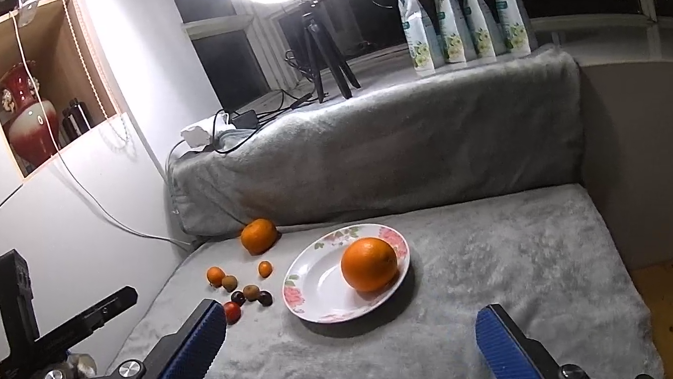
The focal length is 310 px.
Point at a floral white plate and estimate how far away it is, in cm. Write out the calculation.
Position in the image: (317, 293)
Edges: (285, 304), (407, 243)
Apparent size = sqrt((407 - 285)^2 + (304 - 243)^2) = 136 px
Physical size: about 18.0 cm
Distance = focal length * physical size / apparent size = 310 * 18.0 / 136 = 41.0 cm
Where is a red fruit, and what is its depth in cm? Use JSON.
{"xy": [236, 309], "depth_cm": 44.3}
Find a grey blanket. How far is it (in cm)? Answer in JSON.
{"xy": [451, 136], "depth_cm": 42.3}
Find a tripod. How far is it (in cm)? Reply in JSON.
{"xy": [317, 36], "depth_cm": 49.9}
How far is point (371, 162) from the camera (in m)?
0.478
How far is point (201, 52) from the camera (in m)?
0.892
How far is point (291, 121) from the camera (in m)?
0.497
